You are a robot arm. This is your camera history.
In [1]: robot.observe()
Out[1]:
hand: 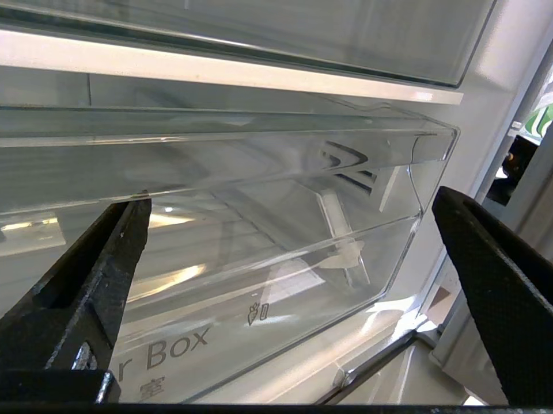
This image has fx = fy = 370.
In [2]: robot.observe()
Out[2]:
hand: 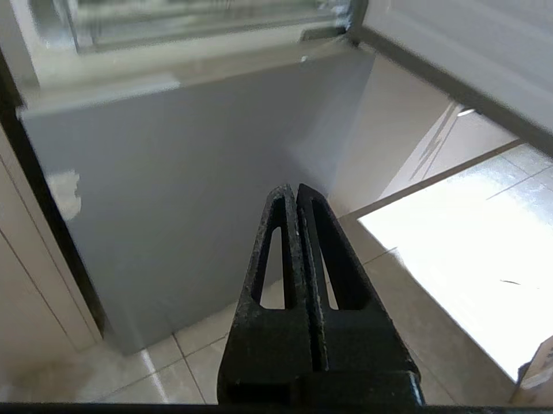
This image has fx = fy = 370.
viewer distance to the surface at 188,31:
21.6 inches
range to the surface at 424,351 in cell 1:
12.9 inches
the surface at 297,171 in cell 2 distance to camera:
32.9 inches
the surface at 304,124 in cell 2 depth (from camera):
29.1 inches
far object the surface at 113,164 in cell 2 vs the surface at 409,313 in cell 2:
the surface at 409,313 in cell 2
